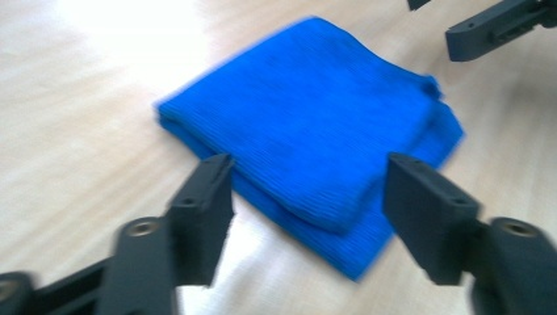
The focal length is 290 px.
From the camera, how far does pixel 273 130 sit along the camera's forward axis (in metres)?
0.187

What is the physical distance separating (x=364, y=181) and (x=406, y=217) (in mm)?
87

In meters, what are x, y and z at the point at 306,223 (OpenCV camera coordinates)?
(0.015, 0.036, 0.156)

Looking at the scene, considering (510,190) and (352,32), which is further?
(352,32)

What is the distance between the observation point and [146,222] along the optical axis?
64mm

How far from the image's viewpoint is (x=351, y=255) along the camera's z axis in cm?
14.9

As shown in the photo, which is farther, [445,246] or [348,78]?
[348,78]

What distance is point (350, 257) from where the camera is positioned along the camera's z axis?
0.485ft

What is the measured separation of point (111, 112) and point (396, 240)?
195 millimetres

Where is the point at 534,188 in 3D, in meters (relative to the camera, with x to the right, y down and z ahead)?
(0.169, 0.020, 0.188)

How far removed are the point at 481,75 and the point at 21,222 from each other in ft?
1.148

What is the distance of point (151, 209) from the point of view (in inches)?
6.05

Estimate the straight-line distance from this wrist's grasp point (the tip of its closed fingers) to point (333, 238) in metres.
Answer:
0.057

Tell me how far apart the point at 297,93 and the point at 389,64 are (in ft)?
0.292

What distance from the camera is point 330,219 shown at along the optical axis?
0.153 metres

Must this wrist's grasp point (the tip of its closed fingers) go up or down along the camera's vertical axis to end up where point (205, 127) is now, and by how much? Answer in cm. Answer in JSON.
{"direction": "up", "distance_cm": 2.6}

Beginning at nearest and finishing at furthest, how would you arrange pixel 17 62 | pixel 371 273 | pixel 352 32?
pixel 371 273 < pixel 17 62 < pixel 352 32

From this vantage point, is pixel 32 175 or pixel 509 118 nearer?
pixel 32 175

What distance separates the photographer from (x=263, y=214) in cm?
15.8

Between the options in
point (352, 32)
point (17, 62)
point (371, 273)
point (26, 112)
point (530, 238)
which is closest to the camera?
point (530, 238)

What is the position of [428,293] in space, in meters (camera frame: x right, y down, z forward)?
(0.075, 0.068, 0.142)

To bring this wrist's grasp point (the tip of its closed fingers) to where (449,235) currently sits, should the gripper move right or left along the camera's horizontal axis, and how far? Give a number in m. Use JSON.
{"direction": "right", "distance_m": 0.030}

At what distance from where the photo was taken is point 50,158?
0.545ft

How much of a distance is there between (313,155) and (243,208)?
0.178 ft

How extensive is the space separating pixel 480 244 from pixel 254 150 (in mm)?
130

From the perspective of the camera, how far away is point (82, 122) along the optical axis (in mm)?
183

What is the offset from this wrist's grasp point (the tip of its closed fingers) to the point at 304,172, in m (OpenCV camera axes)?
(0.005, 0.001, 0.057)
